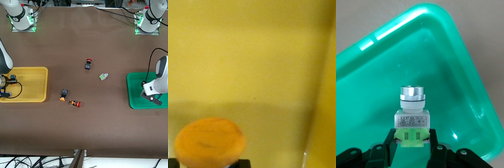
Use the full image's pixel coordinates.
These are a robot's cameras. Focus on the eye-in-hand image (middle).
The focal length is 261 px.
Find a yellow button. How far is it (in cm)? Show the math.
Position in the image: (210, 143)
Edges: (174, 146), (245, 142)
Span in the image = √((245 − 174)² + (146 − 142)²) = 71 px
Real span ≈ 3.9 cm
Distance from the camera = focal length × real span / span in the image = 261 × 3.9 / 71 = 14.3 cm
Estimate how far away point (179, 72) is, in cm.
17.3
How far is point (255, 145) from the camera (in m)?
0.203
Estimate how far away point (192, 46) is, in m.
0.165
